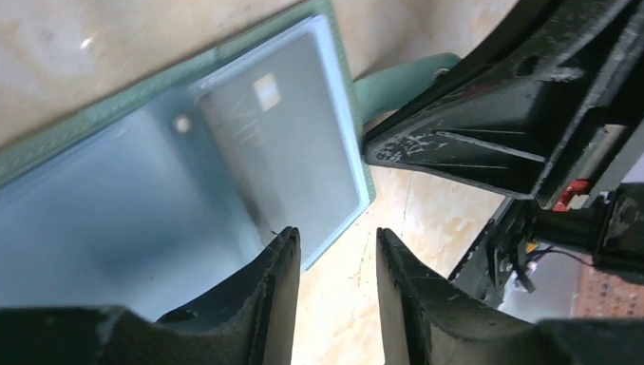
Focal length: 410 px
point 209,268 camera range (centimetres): 15.0
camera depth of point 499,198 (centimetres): 36.7
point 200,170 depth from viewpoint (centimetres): 14.1
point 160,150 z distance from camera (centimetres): 12.9
